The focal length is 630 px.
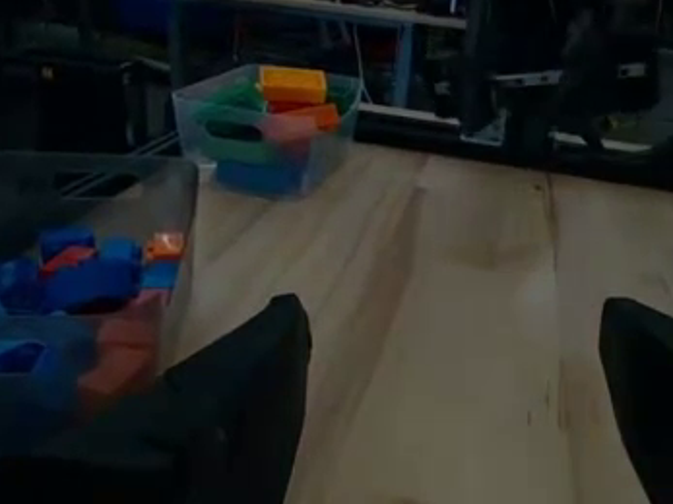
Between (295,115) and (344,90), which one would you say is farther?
(344,90)

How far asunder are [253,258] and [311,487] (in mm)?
225

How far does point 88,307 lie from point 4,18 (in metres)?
3.45

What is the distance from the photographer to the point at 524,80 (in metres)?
0.48

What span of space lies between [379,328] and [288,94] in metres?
0.29

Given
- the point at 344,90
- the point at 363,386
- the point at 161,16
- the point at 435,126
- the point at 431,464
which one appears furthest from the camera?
the point at 161,16

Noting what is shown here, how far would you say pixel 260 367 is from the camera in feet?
0.26

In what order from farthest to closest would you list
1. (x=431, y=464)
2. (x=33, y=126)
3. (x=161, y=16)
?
1. (x=161, y=16)
2. (x=33, y=126)
3. (x=431, y=464)

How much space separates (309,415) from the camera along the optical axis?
0.34m

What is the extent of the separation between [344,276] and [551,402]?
0.591ft

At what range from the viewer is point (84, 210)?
479 millimetres

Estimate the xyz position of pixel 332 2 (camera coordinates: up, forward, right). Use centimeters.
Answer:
(116.8, 291.1, -1.7)

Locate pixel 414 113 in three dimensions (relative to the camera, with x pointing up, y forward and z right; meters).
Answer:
(0.188, 0.838, 0.105)

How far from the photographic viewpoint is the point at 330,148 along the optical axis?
63.2cm

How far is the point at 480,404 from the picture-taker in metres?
0.35

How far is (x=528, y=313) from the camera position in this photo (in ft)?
1.44

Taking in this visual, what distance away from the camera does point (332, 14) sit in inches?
108.97

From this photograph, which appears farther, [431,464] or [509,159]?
[509,159]

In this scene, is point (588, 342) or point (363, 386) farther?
point (588, 342)

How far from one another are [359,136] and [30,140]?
2287 mm

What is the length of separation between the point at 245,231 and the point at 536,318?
0.24 meters

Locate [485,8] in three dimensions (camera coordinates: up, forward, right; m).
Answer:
(0.190, 0.472, 0.116)

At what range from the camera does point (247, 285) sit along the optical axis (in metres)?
0.46
